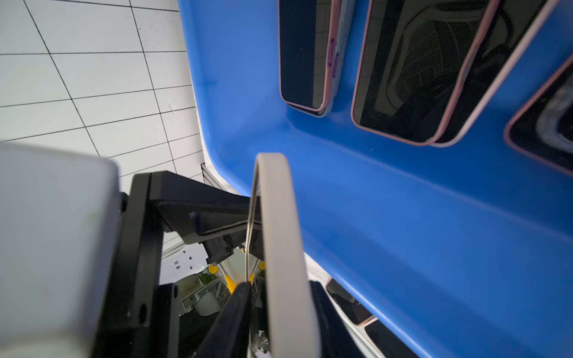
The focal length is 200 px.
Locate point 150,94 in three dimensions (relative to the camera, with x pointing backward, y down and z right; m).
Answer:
(-0.550, -0.218, -0.354)

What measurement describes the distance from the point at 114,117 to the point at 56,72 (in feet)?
0.405

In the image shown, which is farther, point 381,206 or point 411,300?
point 381,206

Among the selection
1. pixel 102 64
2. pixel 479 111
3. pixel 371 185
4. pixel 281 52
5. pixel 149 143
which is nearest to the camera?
pixel 479 111

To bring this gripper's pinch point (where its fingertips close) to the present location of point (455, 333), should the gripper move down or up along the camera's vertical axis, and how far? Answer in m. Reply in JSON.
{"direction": "down", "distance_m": 0.026}

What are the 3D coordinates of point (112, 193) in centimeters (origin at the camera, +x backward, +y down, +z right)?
(-6.5, 0.4, -5.4)

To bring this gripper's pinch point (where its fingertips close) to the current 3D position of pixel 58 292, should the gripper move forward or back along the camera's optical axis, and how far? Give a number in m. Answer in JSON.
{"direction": "back", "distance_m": 0.046}

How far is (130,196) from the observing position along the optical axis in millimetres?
95

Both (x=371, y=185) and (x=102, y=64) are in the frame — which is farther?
(x=102, y=64)

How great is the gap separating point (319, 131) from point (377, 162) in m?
0.082

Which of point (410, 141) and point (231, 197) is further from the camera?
point (410, 141)

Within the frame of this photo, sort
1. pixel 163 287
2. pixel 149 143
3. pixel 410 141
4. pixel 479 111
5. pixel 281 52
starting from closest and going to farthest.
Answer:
pixel 163 287, pixel 479 111, pixel 410 141, pixel 281 52, pixel 149 143

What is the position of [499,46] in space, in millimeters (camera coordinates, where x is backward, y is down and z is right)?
(-113, -70, 125)

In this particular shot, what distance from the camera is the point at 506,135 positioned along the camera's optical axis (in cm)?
13.1

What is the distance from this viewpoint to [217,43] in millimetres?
212

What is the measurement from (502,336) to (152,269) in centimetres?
18.1

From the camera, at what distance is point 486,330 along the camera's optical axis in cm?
10.6

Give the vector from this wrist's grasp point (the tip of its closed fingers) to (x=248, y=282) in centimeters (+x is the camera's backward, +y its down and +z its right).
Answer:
(0.6, -0.8, -1.4)

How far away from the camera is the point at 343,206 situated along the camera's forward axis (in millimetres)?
179

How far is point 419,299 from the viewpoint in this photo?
0.394ft

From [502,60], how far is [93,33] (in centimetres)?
66.3

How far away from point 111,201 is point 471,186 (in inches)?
9.10

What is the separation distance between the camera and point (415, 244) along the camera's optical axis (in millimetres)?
145

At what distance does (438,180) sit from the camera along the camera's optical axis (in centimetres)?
17.8

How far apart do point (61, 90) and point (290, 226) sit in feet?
2.080

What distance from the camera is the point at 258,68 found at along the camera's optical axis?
0.246 meters

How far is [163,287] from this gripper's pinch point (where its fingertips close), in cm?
6.3
